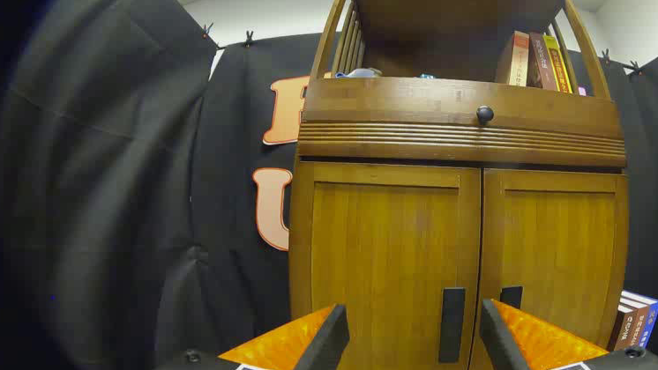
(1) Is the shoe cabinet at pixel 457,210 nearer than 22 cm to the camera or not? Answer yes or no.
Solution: No
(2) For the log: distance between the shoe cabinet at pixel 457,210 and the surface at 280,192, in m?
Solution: 0.708 m
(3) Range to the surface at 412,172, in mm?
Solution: 374 mm
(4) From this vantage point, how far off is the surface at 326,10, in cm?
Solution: 131.2 cm
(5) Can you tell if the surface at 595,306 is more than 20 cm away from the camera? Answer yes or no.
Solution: Yes
